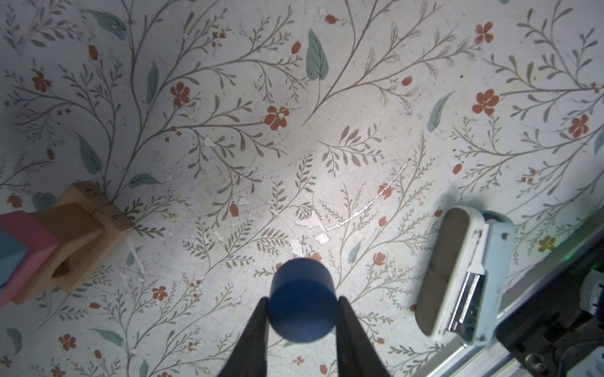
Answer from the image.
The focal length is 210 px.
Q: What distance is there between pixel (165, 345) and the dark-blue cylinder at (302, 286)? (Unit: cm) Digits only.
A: 20.1
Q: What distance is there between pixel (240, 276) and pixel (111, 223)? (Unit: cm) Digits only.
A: 10.9
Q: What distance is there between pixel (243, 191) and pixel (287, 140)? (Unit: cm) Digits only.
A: 5.4
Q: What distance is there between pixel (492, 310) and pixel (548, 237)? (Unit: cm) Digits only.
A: 8.5
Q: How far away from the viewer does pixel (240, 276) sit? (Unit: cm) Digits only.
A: 19.0
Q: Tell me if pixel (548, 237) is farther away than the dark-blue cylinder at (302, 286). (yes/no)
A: Yes.
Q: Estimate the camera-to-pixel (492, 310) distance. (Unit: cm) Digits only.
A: 16.5
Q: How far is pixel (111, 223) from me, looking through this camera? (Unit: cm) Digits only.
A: 16.7
